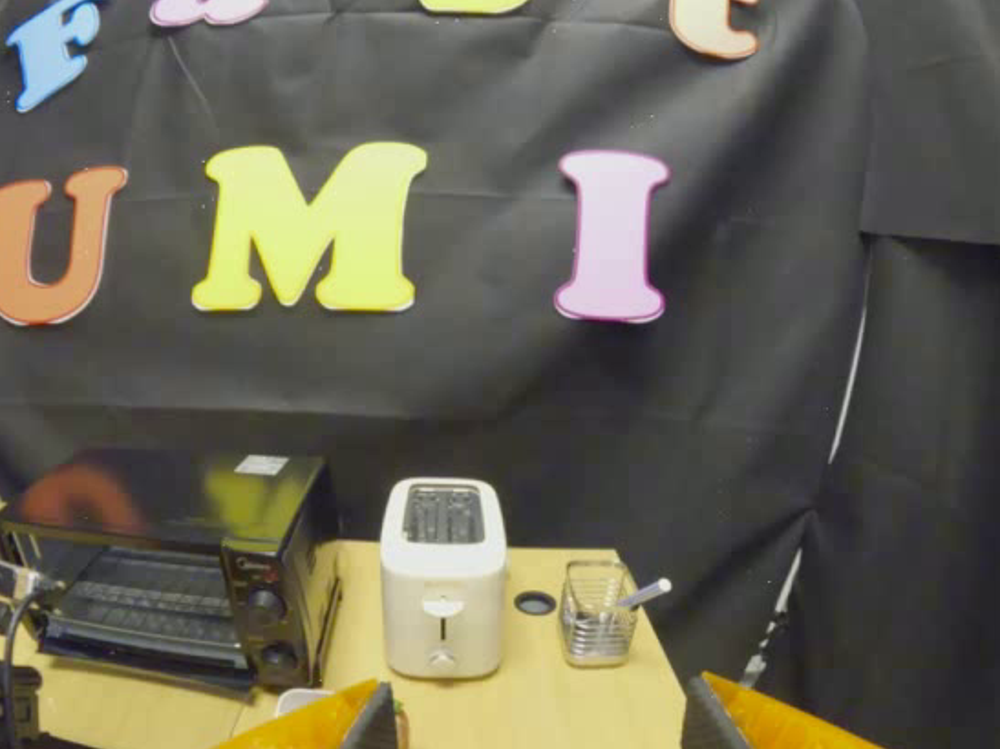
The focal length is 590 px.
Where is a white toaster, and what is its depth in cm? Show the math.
Location: (443, 519)
Opposite edges: (381, 578), (505, 578)
Size in the image = 505 − 381 = 124 px
Actual size ≈ 11.2 cm
Distance from the camera = focal length × actual size ÷ size in the image = 590 × 11.2 ÷ 124 = 53.3 cm
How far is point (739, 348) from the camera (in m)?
0.873
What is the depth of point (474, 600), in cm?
52.2
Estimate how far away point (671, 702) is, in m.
0.530
